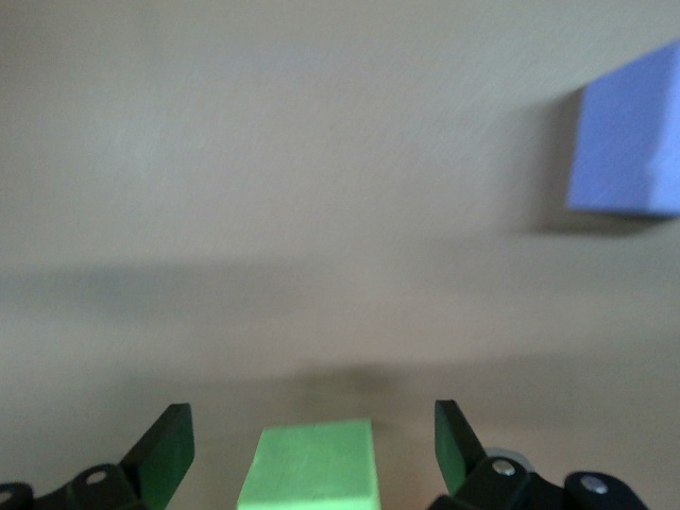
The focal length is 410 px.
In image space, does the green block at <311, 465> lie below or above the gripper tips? below
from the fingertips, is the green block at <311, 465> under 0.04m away yep
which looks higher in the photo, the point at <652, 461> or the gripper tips the gripper tips
